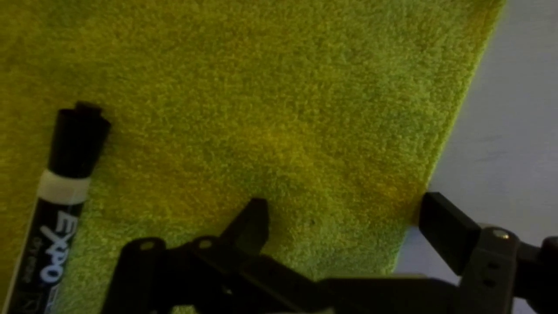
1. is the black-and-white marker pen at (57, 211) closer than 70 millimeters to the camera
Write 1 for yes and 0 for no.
0
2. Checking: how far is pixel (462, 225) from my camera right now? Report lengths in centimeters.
Approximately 12.8 centimeters.
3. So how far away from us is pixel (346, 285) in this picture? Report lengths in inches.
3.5 inches from the camera.
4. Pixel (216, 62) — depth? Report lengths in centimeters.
About 12.9 centimeters.
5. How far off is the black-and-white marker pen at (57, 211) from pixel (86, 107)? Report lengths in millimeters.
It comes to 41 millimeters.
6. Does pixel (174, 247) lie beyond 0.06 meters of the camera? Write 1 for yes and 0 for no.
1
